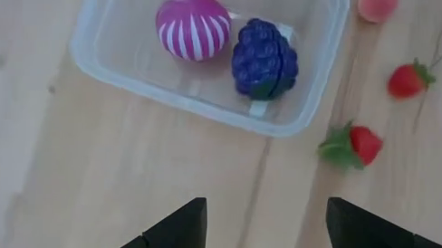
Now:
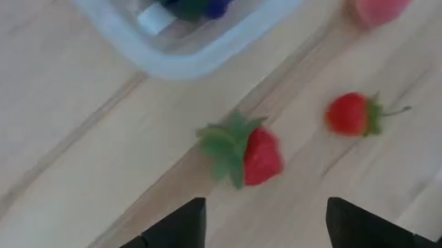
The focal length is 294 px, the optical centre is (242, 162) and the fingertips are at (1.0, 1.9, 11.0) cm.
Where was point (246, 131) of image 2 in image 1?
[346, 134]
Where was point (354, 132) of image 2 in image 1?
[417, 90]
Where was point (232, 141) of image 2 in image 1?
[340, 145]
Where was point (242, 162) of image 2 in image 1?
[355, 153]
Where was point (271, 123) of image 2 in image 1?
[357, 118]
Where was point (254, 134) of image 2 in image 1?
[351, 132]
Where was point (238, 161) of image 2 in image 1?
[352, 154]
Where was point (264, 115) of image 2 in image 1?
[350, 118]
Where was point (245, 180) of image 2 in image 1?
[364, 162]
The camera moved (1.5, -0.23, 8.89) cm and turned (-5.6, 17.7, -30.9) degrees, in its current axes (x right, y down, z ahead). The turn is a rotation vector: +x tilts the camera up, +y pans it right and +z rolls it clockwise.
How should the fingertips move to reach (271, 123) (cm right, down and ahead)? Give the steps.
Match in image 1: (357, 118)
Lens distortion: small
Corrected for the turn = (357, 118) rotated by (5.6, -17.7, 30.9) degrees = (278, 132)
Shift in y = 132 - 123 = 9 px, too small to triangulate
Depth ≈ 17.5 cm
Right of the camera = (x - centre x) × depth / focal length = (271 - 242) × 17.5 / 294 = 1.7 cm
Down from the camera = (y - centre y) × depth / focal length = (123 - 162) × 17.5 / 294 = -2.3 cm
From the fingertips = (right, down, depth) - fingertips = (1.7, -2.3, 17.5) - (1.0, 1.9, 11.0) = (0.7, -4.2, 6.5) cm
Is that point where the fingertips would close? no
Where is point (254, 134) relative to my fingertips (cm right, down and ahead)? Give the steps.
Match in image 1: (351, 132)
Lens distortion: small, but the parallax is too slight for a reliable depth
Depth ≈ 15.2 cm
Right of the camera = (x - centre x) × depth / focal length = (254 - 242) × 15.2 / 294 = 0.6 cm
Down from the camera = (y - centre y) × depth / focal length = (134 - 162) × 15.2 / 294 = -1.4 cm
From the fingertips = (right, down, depth) - fingertips = (0.6, -1.4, 15.2) - (1.0, 1.9, 11.0) = (-0.4, -3.3, 4.2) cm
Is that point where the fingertips would close? no
